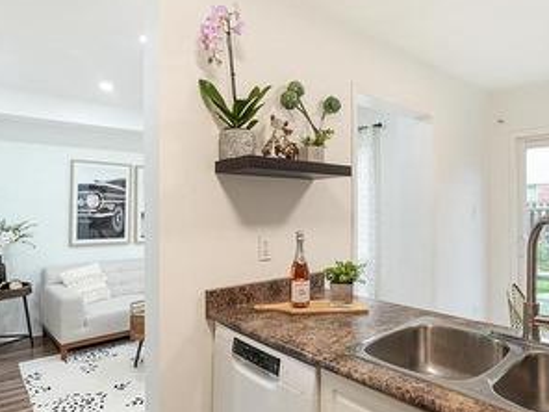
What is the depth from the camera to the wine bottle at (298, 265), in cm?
166.4
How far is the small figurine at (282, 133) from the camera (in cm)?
175.2
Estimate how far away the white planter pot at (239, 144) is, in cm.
161.8
